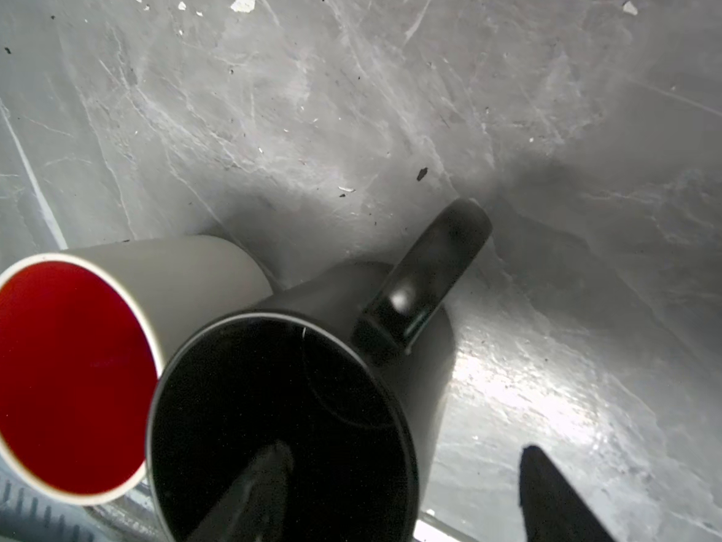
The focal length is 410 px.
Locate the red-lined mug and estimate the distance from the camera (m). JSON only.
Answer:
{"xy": [67, 380], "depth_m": 0.194}

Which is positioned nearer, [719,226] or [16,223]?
[719,226]

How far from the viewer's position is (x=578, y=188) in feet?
0.546

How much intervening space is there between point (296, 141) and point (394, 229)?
6.4cm

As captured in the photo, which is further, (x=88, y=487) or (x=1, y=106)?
(x=1, y=106)

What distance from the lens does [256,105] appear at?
0.678 feet

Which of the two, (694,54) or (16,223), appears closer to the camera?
(694,54)

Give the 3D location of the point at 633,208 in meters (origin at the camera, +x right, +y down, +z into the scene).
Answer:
(0.114, -0.024, 0.161)

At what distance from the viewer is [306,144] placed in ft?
0.661

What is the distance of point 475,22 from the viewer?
0.169 meters

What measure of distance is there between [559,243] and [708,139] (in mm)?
68

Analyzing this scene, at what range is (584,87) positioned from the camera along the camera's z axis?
160 mm

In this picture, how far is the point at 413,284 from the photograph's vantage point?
115mm

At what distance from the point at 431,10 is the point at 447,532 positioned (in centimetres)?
23.0

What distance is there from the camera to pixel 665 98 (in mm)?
151

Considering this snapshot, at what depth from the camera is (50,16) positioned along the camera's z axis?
239 millimetres

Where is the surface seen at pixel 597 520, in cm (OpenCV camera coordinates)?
(3.8, 3.7, 6.7)

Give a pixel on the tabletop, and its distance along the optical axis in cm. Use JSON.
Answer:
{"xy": [609, 130], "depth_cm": 15.9}

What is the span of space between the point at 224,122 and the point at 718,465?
26.7 cm
